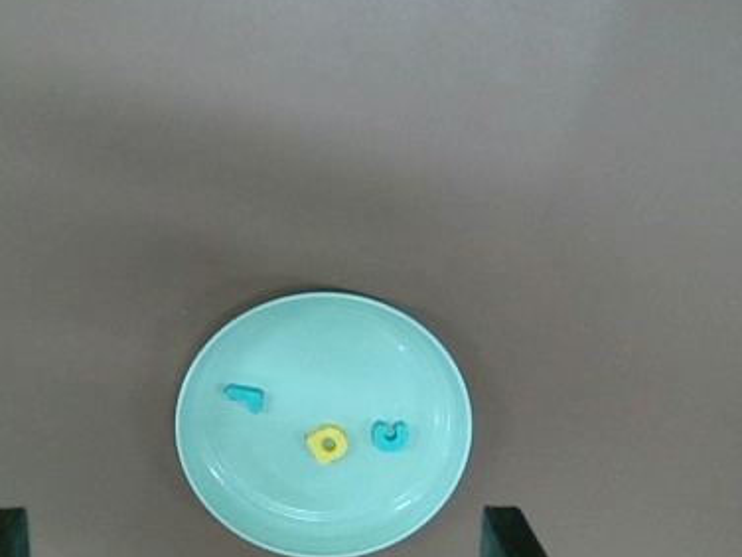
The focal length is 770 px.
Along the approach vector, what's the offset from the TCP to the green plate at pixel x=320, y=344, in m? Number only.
0.350
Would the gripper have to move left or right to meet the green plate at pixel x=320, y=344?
right
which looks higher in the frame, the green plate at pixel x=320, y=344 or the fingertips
the green plate at pixel x=320, y=344
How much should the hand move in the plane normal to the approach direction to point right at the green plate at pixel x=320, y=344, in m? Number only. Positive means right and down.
0.020, 0.043
